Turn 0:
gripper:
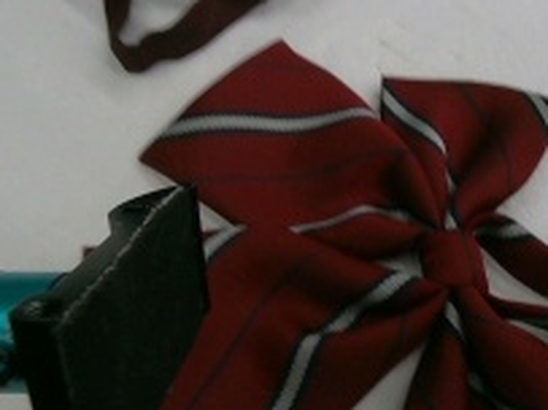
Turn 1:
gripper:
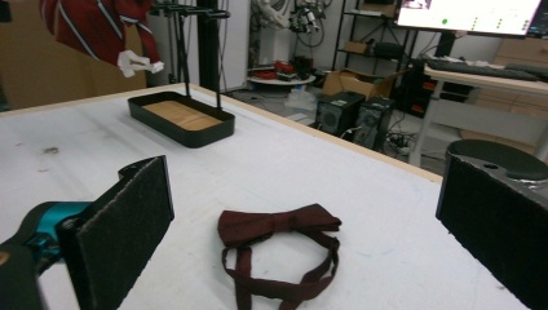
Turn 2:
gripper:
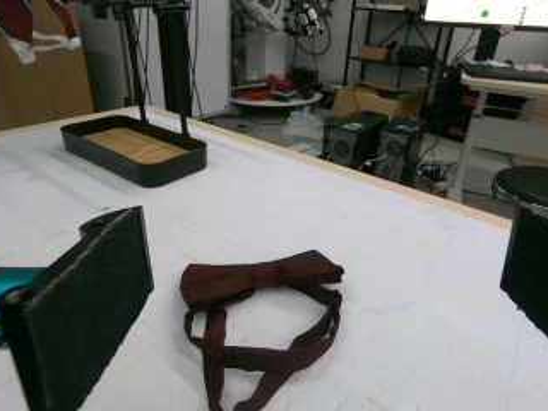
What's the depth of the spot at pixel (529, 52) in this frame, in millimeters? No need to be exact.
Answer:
2357 millimetres
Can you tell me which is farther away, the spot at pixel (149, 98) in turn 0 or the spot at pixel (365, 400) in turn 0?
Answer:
The spot at pixel (149, 98) in turn 0
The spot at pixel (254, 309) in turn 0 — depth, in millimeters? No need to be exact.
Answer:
153 millimetres
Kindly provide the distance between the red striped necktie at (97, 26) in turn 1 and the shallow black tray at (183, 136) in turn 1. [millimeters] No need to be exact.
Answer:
175 millimetres
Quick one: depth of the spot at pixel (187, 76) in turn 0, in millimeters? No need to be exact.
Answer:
198 millimetres
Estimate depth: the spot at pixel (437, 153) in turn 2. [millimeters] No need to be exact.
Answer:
2406 millimetres
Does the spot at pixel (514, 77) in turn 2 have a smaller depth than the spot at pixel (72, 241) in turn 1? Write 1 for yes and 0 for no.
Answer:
0
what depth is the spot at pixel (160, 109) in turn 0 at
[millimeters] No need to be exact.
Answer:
192 millimetres
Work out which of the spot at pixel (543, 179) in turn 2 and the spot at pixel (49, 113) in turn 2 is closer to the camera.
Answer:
The spot at pixel (543, 179) in turn 2
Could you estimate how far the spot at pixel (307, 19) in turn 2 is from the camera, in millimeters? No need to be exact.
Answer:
2841 millimetres
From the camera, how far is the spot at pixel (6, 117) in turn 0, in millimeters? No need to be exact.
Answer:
195 millimetres
